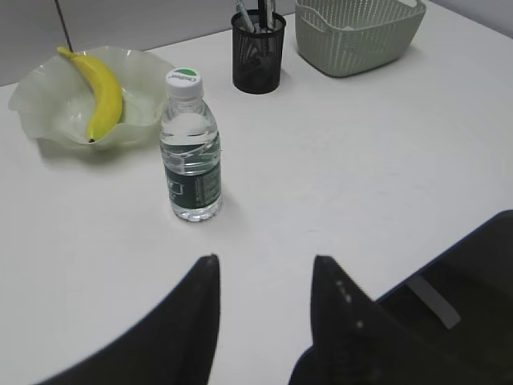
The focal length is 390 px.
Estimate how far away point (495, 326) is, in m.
1.078
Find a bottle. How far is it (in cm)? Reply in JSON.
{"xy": [191, 156], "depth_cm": 37.4}
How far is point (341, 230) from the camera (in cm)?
44.7
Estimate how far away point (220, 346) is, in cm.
35.0
